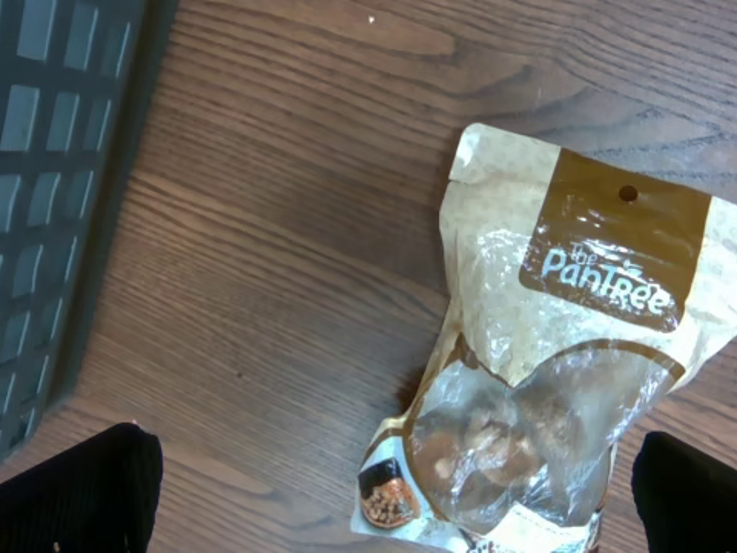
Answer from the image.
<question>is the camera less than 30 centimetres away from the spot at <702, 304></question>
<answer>yep</answer>
